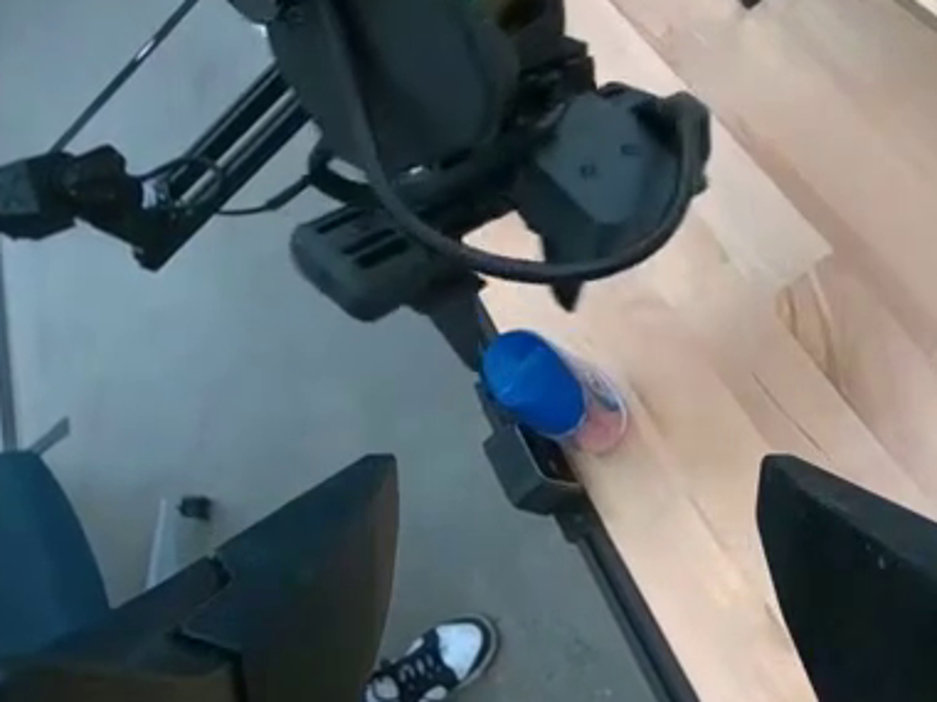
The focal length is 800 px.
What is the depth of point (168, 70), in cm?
256.9
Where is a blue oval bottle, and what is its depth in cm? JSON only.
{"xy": [536, 383], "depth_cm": 41.3}
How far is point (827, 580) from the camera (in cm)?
8.8
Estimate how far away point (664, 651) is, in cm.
42.8
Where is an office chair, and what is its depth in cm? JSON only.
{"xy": [3, 565], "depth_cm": 121.3}
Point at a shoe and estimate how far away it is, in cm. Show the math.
Position in the image: (432, 663)
Endpoints: (408, 652), (442, 700)
Size in pixels = sqrt((442 - 408)^2 + (700 - 652)^2) = 59 px
Physical size ≈ 9.9 cm
Distance = focal length * physical size / size in pixels = 800 * 9.9 / 59 = 134.2 cm
